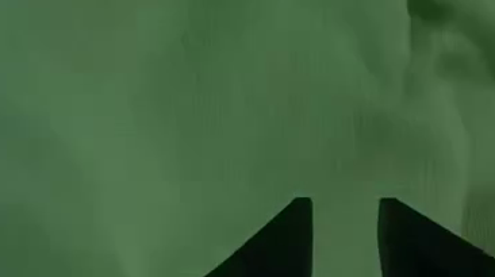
- wrist cam: the green towel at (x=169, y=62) above or below the jaws' center line, how far
Use cm. Use signs: + is up.
= 3.2
- How far should the hand move laterally to line up with the green towel? Use cm. Use signs: + is right.
= -5.9
